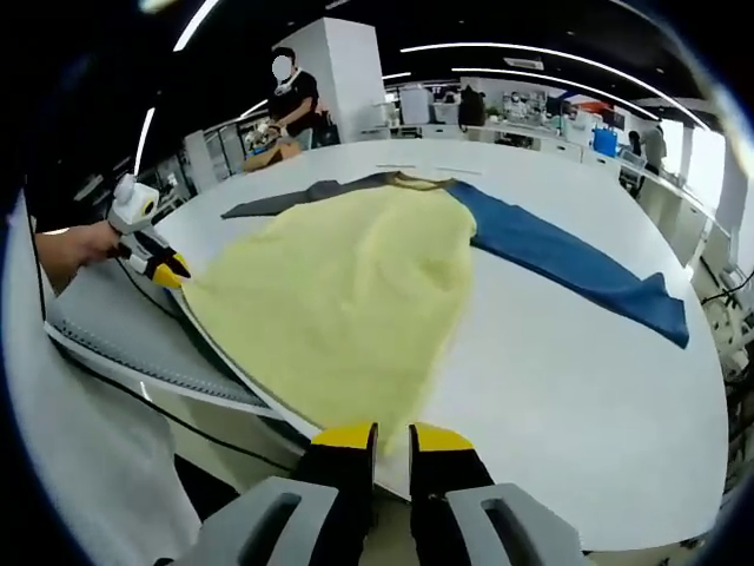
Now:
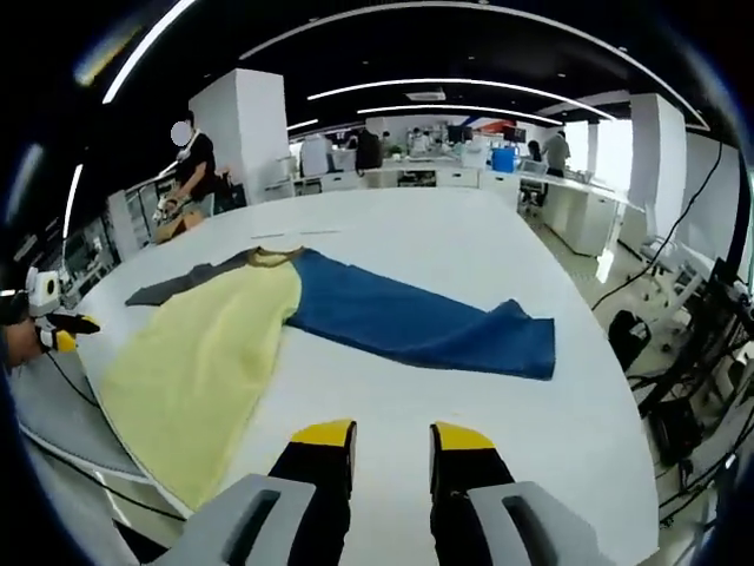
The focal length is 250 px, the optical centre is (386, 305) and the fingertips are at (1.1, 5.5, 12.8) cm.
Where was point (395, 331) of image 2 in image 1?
[577, 272]
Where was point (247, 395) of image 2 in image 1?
[446, 307]
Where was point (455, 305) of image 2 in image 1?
[615, 265]
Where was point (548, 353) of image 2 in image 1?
[683, 327]
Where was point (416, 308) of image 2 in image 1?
[585, 257]
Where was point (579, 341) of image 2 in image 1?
[698, 327]
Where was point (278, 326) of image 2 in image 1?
[467, 241]
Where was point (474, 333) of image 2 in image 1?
[637, 293]
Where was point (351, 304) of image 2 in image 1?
[531, 239]
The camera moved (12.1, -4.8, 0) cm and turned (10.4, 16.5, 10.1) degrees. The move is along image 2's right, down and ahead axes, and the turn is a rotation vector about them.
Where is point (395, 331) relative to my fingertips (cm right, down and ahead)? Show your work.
In image 1: (577, 272)
Lens distortion: too large to triangulate
Depth by eye ≈ 25.7 cm
Right of the camera = (x − centre x) × depth / focal length = (395 − 386) × 25.7 / 250 = 0.9 cm
Down from the camera = (y − centre y) × depth / focal length = (331 − 305) × 25.7 / 250 = 2.7 cm
Offset = (right, down, depth) − fingertips = (0.9, 2.7, 25.7) − (1.1, 5.5, 12.8) = (-0.2, -2.8, 12.9) cm
If I closed now, would that point be between the fingertips? no
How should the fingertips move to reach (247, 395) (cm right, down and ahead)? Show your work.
In image 1: (446, 307)
Lens distortion: too large to triangulate
Depth by eye ≈ 19.3 cm
Right of the camera ≈ -12.7 cm
Down from the camera ≈ 8.3 cm
Offset = (right, down, depth) − fingertips = (-12.7, 8.3, 19.3) − (1.1, 5.5, 12.8) = (-13.8, 2.8, 6.5) cm
If I closed now, would that point be between the fingertips? no
